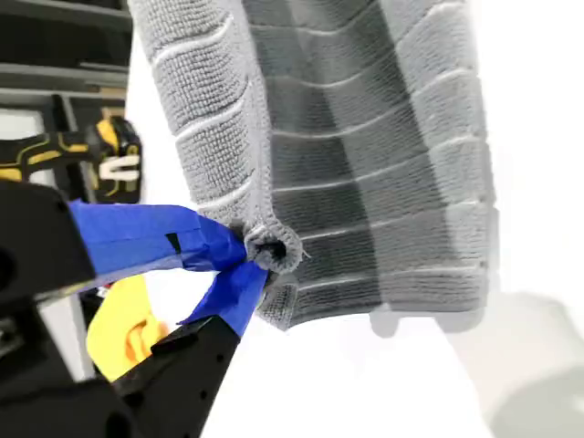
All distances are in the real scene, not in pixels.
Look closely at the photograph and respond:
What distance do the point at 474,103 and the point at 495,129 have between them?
0.013 meters

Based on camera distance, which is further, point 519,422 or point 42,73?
point 42,73

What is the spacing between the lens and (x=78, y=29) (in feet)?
8.217

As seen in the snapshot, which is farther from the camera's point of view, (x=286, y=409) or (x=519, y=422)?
(x=286, y=409)

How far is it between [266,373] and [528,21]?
299 mm

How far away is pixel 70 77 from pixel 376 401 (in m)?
3.010

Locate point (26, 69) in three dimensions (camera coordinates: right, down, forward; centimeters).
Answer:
(-163.0, -90.2, 250.7)

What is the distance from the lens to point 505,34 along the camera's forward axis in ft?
0.517

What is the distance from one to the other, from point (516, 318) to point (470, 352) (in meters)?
0.029

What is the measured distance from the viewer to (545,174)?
152 millimetres

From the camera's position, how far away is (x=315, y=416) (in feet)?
0.943

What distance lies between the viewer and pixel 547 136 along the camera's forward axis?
5.90 inches

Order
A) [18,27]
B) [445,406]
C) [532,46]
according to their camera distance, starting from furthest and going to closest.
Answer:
[18,27] → [445,406] → [532,46]

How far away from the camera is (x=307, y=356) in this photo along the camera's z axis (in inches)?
11.41

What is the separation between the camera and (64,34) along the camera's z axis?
2.500 meters

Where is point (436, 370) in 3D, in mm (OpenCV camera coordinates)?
(68, 72, 198)

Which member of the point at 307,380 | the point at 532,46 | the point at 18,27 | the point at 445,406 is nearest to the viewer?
the point at 532,46

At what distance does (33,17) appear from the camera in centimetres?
240.8

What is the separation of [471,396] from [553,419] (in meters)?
0.035

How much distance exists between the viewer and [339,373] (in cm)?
26.1

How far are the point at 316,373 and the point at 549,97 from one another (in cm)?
21.5

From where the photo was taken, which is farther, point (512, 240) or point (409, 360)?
point (409, 360)

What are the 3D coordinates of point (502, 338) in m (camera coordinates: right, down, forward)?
(0.086, 0.049, 0.171)
